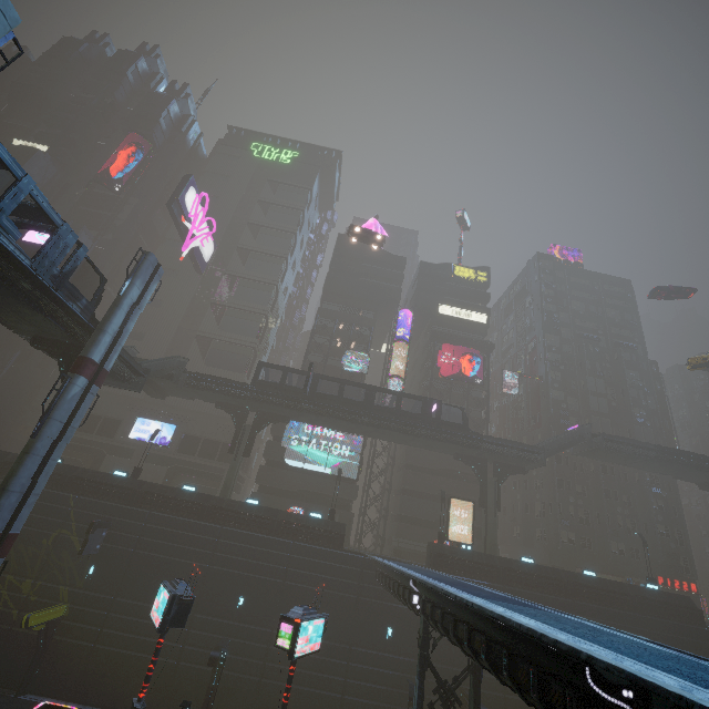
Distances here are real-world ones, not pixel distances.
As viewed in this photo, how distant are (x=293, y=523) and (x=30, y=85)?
95.2 metres

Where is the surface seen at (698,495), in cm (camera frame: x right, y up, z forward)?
(7035, -2889, 7250)

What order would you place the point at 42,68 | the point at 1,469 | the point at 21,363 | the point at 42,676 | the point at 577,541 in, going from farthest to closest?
the point at 42,68 → the point at 21,363 → the point at 577,541 → the point at 1,469 → the point at 42,676

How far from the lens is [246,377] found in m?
52.1

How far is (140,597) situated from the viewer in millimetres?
26734

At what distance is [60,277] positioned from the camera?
60.0 ft

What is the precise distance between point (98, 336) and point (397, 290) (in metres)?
41.8

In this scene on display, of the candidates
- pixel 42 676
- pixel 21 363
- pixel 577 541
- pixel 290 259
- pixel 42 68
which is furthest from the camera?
pixel 42 68

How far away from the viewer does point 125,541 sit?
2802 centimetres

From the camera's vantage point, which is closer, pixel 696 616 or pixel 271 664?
pixel 271 664

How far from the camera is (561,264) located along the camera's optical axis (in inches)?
2467

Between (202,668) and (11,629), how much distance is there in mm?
13658

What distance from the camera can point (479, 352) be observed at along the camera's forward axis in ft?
164

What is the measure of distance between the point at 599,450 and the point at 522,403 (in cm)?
1741

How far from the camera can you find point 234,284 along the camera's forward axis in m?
58.5

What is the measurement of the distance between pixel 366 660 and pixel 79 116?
93.9m

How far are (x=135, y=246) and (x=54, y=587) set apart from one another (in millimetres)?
54554

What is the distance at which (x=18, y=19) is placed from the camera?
1277cm

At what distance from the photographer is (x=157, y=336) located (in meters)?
52.4

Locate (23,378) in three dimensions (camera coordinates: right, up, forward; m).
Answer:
(-44.37, -3.20, 47.56)

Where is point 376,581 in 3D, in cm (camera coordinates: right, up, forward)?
(175, -1833, 2869)

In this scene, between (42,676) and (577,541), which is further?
(577,541)

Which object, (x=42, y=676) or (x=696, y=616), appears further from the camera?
(x=696, y=616)
